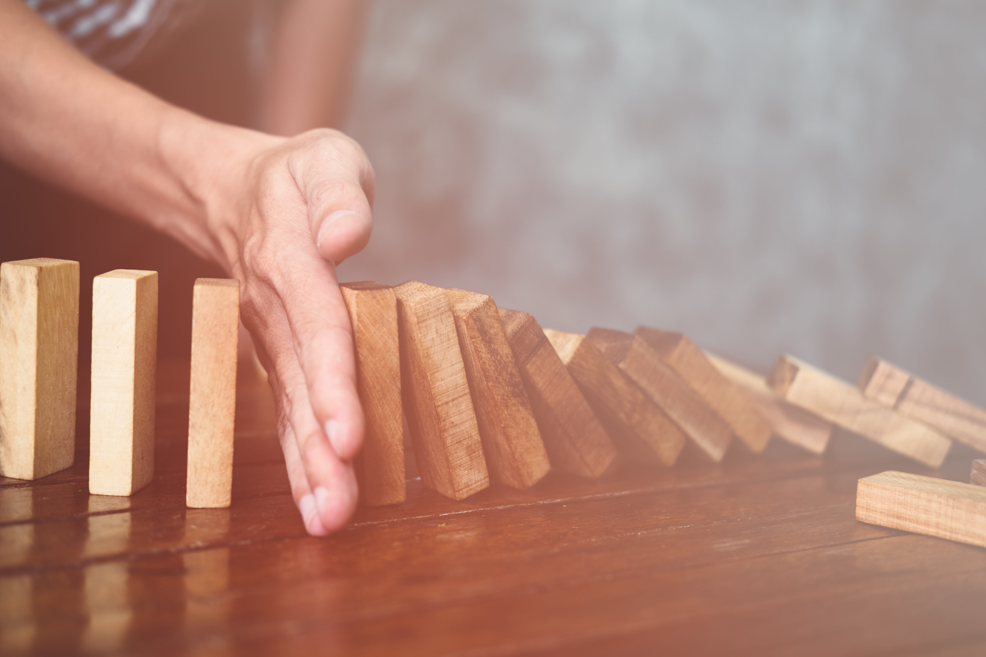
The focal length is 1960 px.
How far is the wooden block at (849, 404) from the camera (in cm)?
74.3
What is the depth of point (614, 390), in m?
0.716
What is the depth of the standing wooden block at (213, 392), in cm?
65.1
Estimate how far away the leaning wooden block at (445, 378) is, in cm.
66.9
